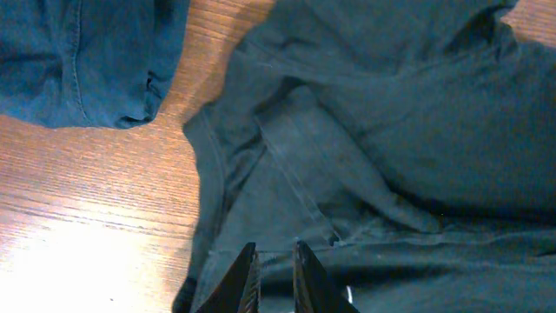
The approach depth from the fingertips to the black fabric at (371,138) is about 137 mm.
Measured left/right from the fingertips, the black fabric at (371,138) sits 74 mm right.
